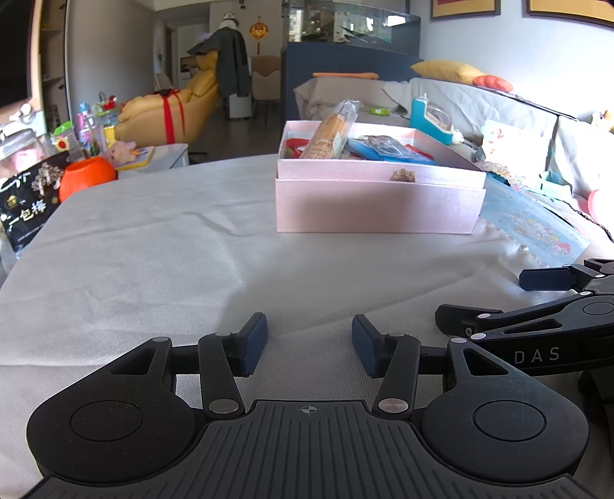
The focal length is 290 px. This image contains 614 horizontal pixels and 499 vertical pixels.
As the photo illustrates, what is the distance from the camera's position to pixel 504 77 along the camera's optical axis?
1016 millimetres

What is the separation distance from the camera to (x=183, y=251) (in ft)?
0.747

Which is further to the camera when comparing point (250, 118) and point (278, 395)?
point (250, 118)

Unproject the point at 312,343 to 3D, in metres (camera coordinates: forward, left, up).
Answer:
(0.158, -0.002, -0.051)

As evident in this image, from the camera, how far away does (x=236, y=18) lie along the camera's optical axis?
12.456 ft

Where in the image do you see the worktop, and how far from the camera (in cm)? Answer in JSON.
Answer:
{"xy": [153, 250], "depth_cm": 22.8}

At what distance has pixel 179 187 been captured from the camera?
34.4cm

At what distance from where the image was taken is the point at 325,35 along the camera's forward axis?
1613mm

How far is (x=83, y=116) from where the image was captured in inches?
83.46

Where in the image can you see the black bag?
(27, 203)

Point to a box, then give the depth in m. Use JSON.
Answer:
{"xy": [380, 204], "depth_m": 0.241}

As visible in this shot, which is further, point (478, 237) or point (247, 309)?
point (478, 237)

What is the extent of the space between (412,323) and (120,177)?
906mm

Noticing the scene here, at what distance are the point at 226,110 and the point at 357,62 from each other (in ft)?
8.839

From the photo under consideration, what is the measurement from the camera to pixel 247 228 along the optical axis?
10.21 inches

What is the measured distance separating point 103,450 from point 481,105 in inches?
57.79

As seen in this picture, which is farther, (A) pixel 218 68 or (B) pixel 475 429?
(A) pixel 218 68

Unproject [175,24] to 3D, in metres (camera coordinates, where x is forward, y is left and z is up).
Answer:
(3.766, 2.568, 4.445)

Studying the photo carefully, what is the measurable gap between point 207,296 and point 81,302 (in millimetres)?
109

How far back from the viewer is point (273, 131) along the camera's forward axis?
2.881 meters
